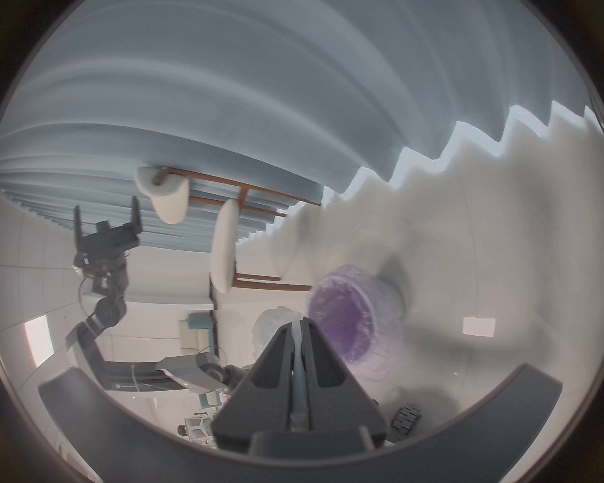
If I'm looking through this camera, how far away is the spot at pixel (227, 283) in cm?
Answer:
51.4 cm
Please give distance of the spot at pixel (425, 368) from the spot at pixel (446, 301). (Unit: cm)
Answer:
21.6 cm
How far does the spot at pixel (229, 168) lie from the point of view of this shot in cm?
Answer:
52.7 cm
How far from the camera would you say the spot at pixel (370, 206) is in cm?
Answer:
58.5 cm
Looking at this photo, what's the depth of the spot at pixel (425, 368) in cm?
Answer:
33.4 cm
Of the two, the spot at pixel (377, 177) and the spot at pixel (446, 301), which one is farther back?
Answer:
The spot at pixel (377, 177)
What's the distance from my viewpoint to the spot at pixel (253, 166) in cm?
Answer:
57.0 cm
